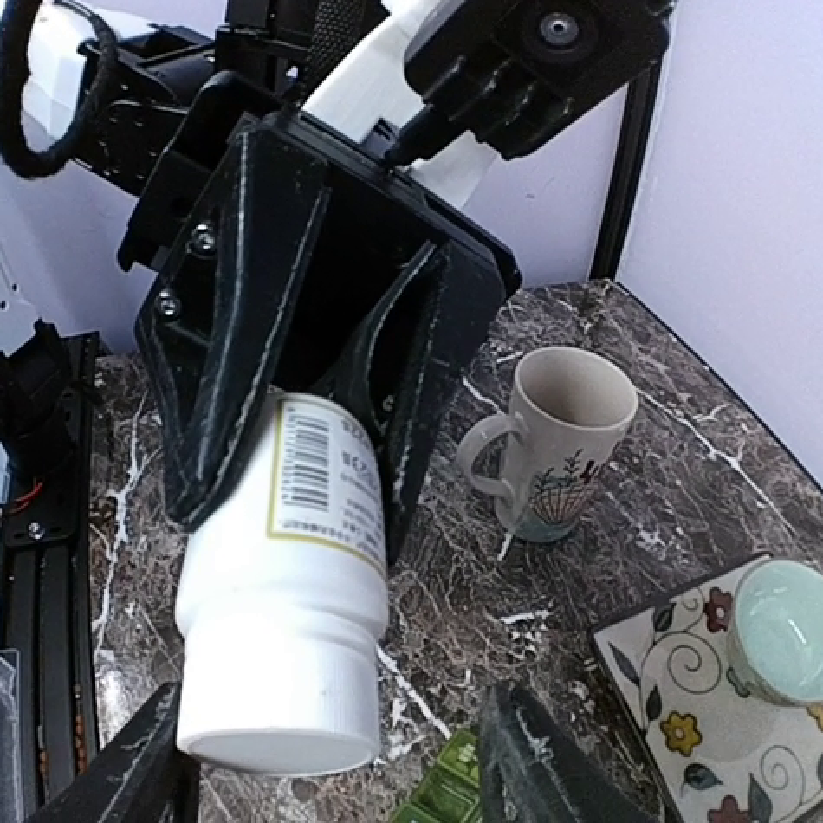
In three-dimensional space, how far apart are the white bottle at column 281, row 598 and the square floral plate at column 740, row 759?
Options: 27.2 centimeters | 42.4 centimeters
42.4 centimeters
